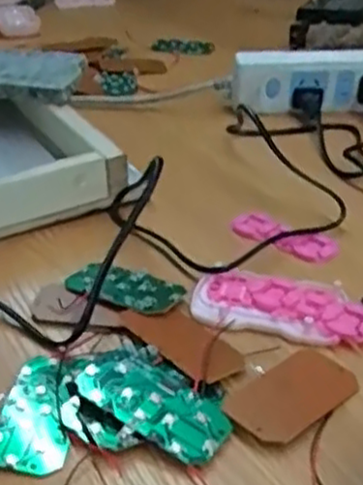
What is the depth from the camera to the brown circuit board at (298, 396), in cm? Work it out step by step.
Edges: (244, 428), (335, 361)
Physical span across the line of sight ~ 5.7 cm
Apparent span = sqrt((335 - 244)**2 + (428 - 361)**2) = 113 px
Focal length ~ 720 px
Depth = focal length * physical span / apparent span = 720 * 5.7 / 113 = 36.3 cm
